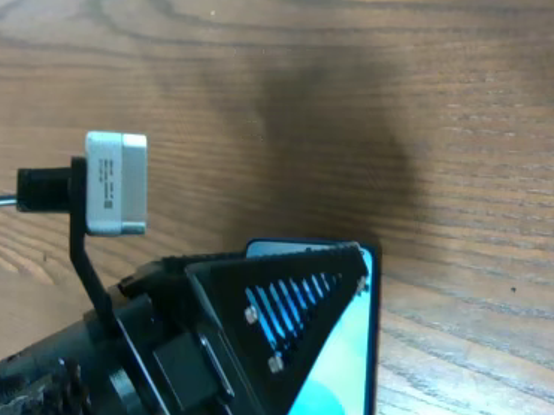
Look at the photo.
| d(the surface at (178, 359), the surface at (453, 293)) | 14.1 centimetres |
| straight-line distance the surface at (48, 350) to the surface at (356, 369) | 14.9 centimetres |
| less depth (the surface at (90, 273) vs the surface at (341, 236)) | the surface at (90, 273) |
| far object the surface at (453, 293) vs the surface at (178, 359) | the surface at (453, 293) |
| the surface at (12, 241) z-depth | 49.1 centimetres |
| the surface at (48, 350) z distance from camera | 20.1 centimetres |
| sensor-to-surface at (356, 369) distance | 25.7 centimetres |
